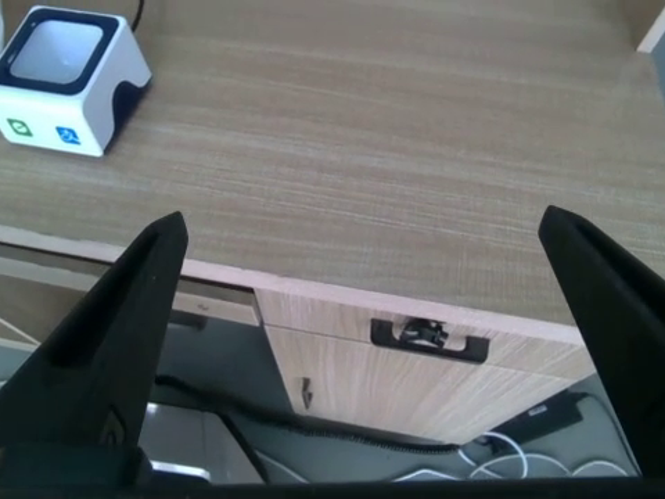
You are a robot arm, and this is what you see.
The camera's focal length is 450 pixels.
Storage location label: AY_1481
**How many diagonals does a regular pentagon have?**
A regular pentagon has five diagonals.

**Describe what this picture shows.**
A wood-grain desk seen from above has a white and black box-shaped device on it, with drawers, a cabinet and loose cables below and two black gripper fingers in the foreground.

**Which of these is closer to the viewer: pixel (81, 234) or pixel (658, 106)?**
Pixel (81, 234)

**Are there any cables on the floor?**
Yes, there are cables on the floor.

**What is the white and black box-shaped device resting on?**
The wood-grain desktop

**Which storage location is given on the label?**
AY_1481

